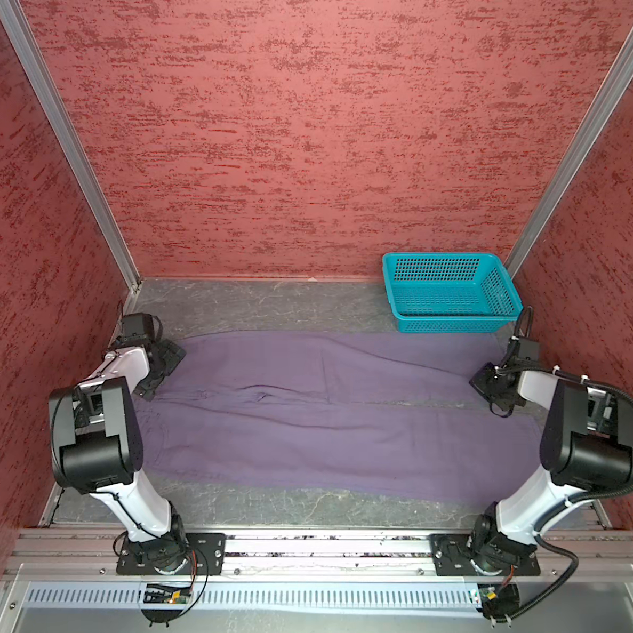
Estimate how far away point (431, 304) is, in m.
1.18
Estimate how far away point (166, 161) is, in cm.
96.1
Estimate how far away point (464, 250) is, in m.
1.18
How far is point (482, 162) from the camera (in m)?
0.96
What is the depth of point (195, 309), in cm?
116.8
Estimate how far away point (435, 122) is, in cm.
88.4
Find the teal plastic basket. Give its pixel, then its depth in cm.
(438, 292), 120.8 cm
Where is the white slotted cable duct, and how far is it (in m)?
(212, 597), 0.715 m
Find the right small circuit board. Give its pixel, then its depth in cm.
(496, 600), 71.5 cm
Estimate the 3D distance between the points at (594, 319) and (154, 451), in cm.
105.1
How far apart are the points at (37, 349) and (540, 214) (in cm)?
128.9
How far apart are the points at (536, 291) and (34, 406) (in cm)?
130.2
